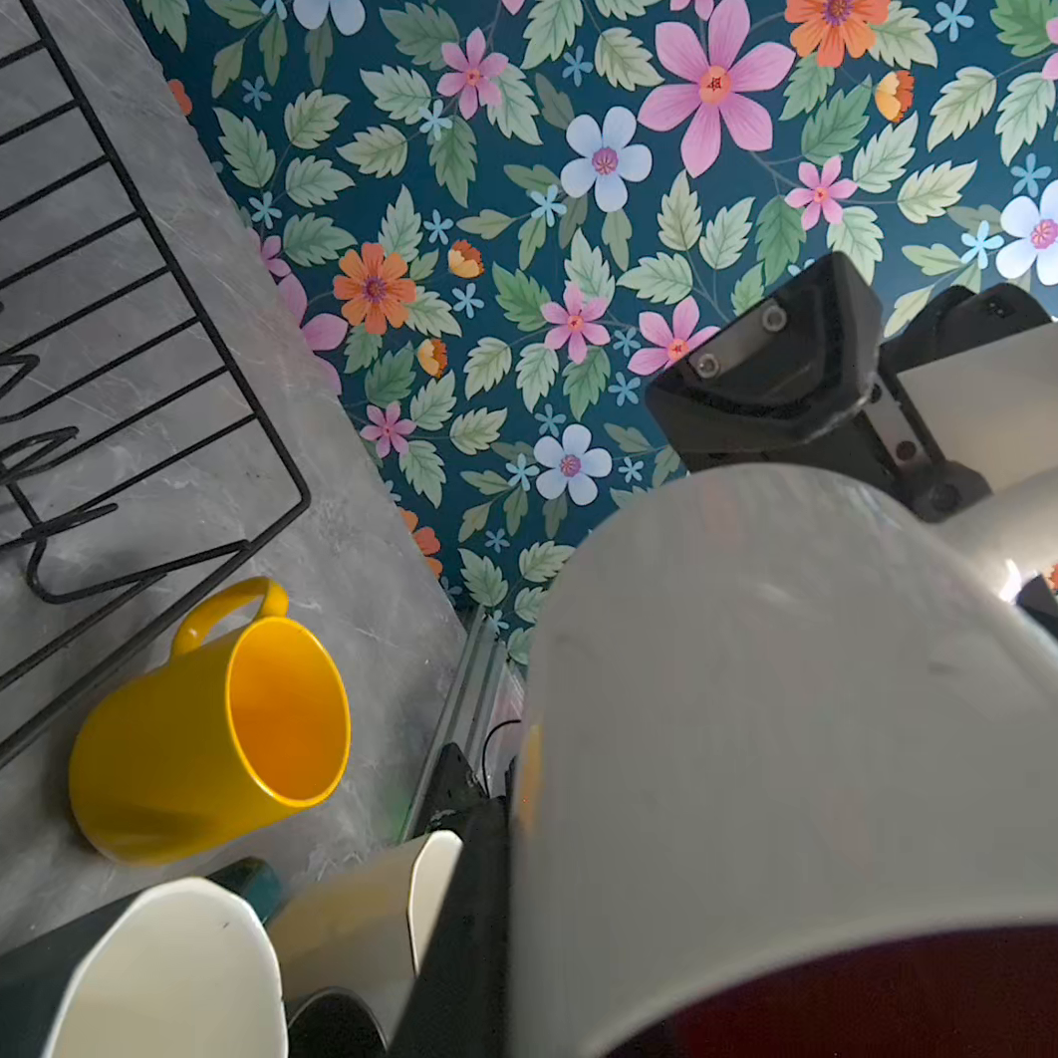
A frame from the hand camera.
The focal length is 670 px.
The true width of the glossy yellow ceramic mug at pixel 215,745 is 0.077m.
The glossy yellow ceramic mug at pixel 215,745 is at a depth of 0.266m.
